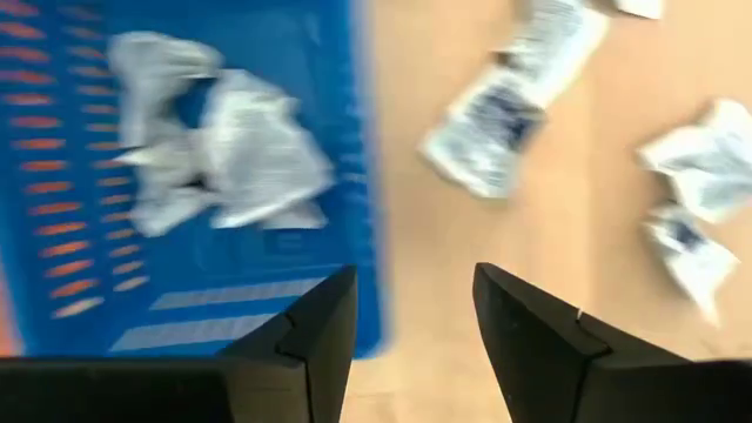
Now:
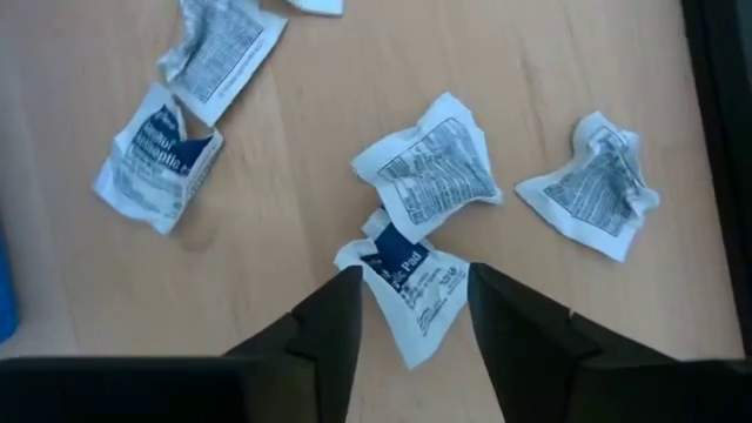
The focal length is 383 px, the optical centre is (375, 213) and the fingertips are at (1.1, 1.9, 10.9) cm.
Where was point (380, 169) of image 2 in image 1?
[667, 159]
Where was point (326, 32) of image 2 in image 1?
[642, 33]
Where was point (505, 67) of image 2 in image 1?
out of view
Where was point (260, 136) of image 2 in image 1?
[571, 121]
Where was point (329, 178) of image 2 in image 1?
[619, 161]
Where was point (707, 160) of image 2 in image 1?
out of view
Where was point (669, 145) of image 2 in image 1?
out of view
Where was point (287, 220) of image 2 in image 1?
[581, 194]
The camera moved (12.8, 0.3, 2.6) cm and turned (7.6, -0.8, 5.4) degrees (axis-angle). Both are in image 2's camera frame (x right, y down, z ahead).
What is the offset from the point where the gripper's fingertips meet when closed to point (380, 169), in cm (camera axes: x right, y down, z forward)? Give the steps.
In image 1: (667, 159)
Lens distortion: small
Without the rotation = (667, 159) rotated by (-7.6, 0.8, -5.4) degrees = (667, 182)
Disparity in x = 667 - 380 = 287 px
Pixels from centre = 667 - 375 = 292 px
Depth = (focal length · move right - pixels from centre · move ahead) / disparity = (383 · 12.8 - 292 · 2.6) / 287 = (4902.4 - 759.2) / 287 = 4143.2 / 287 = 14.4 cm
Right of the camera = (x - centre x) · depth / focal length = (380 - 375) · 14.4 / 383 = 0.2 cm
Down from the camera = (y - centre y) · depth / focal length = (169 - 213) · 14.4 / 383 = -1.7 cm
Offset = (right, down, depth) - fingertips = (0.2, -1.7, 14.4) - (1.1, 1.9, 10.9) = (-0.9, -3.6, 3.5) cm
Would the fingertips close on that exact spot? no
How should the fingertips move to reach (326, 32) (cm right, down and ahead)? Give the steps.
In image 1: (642, 33)
Lens distortion: small
Without the rotation = (642, 33) rotated by (-7.6, 0.8, -5.4) degrees = (620, 67)
Disparity in x = 620 - 326 = 294 px
Pixels from centre = 620 - 375 = 245 px
Depth = (focal length · move right - pixels from centre · move ahead) / disparity = (383 · 12.8 - 245 · 2.6) / 294 = (4902.4 - 637) / 294 = 4265.4 / 294 = 14.5 cm
Right of the camera = (x - centre x) · depth / focal length = (326 - 375) · 14.5 / 383 = -1.9 cm
Down from the camera = (y - centre y) · depth / focal length = (32 - 213) · 14.5 / 383 = -6.9 cm
Offset = (right, down, depth) - fingertips = (-1.9, -6.9, 14.5) - (1.1, 1.9, 10.9) = (-3.0, -8.8, 3.6) cm
Would the fingertips close on that exact spot? no
